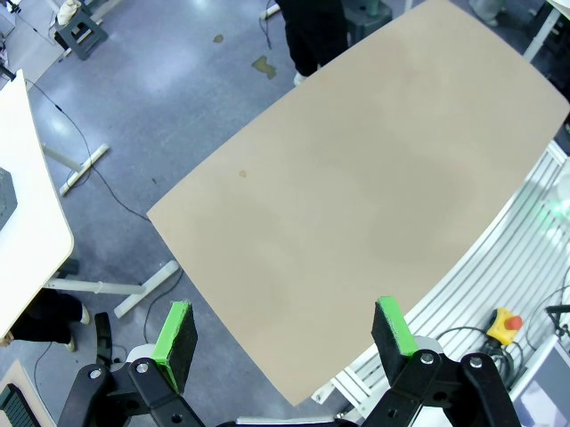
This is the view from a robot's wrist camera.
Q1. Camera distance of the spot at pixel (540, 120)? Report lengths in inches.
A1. About 27.4 in

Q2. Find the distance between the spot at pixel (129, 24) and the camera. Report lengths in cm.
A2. About 228.6 cm

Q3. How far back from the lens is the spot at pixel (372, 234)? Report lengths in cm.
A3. About 70.1 cm

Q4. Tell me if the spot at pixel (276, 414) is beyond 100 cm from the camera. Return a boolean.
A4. True

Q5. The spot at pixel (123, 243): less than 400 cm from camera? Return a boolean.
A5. True

